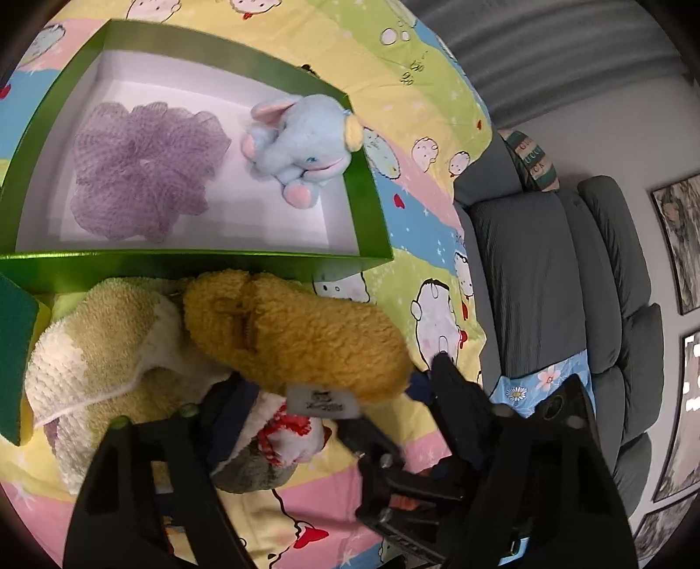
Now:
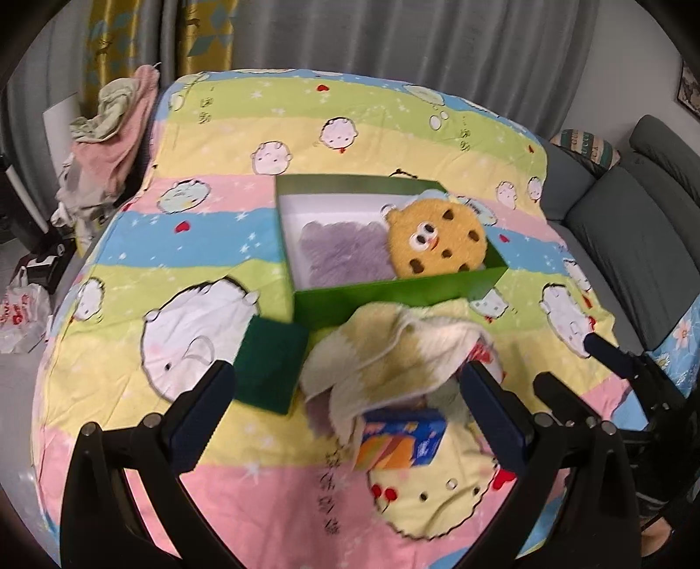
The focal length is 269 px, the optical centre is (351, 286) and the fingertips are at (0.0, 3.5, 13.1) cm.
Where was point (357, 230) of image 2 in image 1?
[177, 119]
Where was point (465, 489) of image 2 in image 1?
[258, 552]
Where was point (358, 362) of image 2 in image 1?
[83, 389]
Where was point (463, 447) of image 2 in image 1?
[255, 506]
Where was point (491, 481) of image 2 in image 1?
[293, 543]
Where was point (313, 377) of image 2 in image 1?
[36, 392]
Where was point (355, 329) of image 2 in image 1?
[82, 325]
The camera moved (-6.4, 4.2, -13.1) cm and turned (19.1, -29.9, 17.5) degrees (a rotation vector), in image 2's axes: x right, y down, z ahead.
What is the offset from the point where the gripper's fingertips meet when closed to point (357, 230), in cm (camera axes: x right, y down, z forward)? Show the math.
Match in image 1: (177, 119)
Lens distortion: too large to triangulate
Depth by eye ~ 34.0 cm
Right of the camera = (x - centre x) * depth / focal length = (357 - 351) * 34.0 / 269 = 0.8 cm
Down from the camera = (y - centre y) * depth / focal length = (230 - 286) * 34.0 / 269 = -7.1 cm
Offset = (right, down, depth) - fingertips = (0.8, -7.1, 34.0) - (0.0, 3.5, 13.1) = (0.8, -10.6, 20.9) cm
If I closed now, would that point be between the fingertips? no
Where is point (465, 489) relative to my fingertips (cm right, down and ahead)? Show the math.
Match in image 1: (258, 552)
Lens distortion: too large to triangulate
Depth by eye ~ 18.0 cm
Right of the camera ~ 10.7 cm
Down from the camera ~ 18.9 cm
Offset = (right, down, depth) - fingertips = (10.7, 18.9, 18.0) - (0.0, 3.5, 13.1) = (10.7, 15.4, 4.9) cm
If I closed now, would that point be between the fingertips? no
